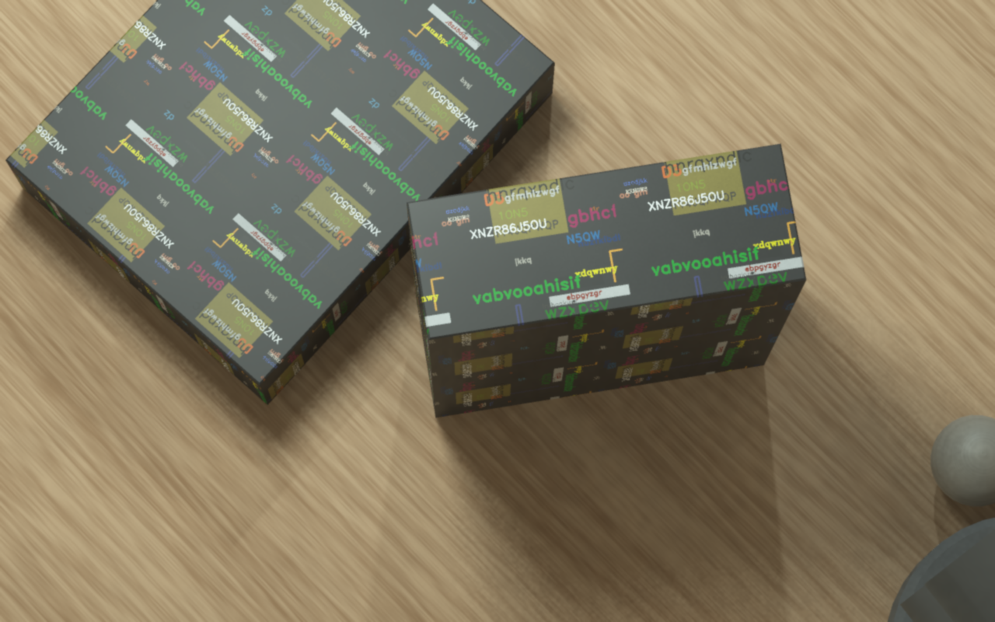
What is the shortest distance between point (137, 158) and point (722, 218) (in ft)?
0.99

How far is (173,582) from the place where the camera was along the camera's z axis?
4.715 ft

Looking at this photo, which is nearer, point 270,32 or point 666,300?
point 666,300

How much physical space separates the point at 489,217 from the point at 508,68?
175 millimetres

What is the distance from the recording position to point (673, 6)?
4.905 feet

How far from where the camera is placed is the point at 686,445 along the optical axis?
1452mm

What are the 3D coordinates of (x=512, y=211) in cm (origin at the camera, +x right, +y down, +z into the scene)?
(0.6, -4.1, 127.3)

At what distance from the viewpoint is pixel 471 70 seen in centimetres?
143.0

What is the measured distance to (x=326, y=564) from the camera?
143.9 cm

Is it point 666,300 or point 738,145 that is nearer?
point 666,300

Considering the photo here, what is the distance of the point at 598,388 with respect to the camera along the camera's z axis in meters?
1.45

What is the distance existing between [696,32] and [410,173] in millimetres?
172

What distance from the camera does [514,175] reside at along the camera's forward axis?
4.848ft

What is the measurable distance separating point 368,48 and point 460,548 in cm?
23.9

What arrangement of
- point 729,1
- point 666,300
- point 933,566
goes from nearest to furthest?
point 666,300 → point 933,566 → point 729,1

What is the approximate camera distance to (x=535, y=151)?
1.48m

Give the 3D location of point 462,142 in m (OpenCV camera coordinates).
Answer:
(-0.016, -0.078, 1.423)
